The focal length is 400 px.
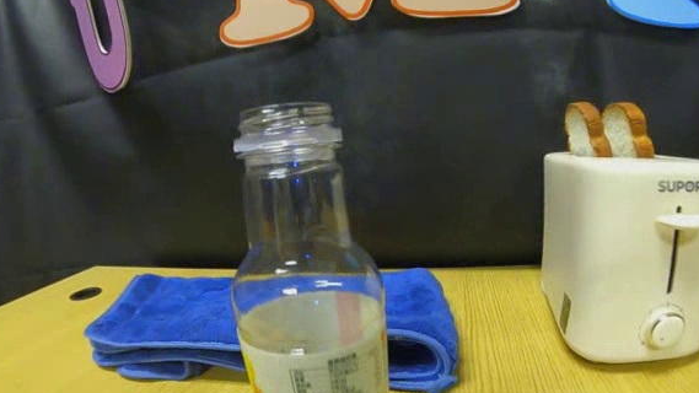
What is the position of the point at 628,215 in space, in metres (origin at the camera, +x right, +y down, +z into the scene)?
(0.174, 0.007, 0.199)

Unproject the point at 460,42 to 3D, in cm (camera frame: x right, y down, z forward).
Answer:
(12.7, -20.7, 41.2)

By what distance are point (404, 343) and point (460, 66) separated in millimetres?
344

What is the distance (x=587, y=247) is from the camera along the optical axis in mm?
230

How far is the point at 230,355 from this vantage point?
0.833 feet

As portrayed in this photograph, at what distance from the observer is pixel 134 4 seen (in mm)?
477

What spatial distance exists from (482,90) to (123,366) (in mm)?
486

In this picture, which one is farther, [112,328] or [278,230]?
[112,328]

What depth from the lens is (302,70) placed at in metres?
0.46

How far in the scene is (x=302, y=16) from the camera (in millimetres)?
438

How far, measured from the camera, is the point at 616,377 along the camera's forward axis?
0.672 feet

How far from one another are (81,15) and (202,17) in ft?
0.95

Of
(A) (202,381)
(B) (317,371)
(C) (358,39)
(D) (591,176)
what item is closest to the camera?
(B) (317,371)

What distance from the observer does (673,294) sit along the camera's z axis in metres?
0.19

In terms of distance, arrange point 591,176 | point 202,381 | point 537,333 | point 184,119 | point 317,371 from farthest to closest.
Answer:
point 184,119
point 537,333
point 202,381
point 591,176
point 317,371

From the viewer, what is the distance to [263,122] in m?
0.13

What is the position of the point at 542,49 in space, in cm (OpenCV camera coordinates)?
(22.3, -20.2, 39.0)

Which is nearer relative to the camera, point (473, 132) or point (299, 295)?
point (299, 295)

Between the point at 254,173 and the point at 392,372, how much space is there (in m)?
0.19

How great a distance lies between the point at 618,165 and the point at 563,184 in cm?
8.8

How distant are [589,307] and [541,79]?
0.996 ft

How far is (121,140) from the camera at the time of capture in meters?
0.55

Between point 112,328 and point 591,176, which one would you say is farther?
point 112,328
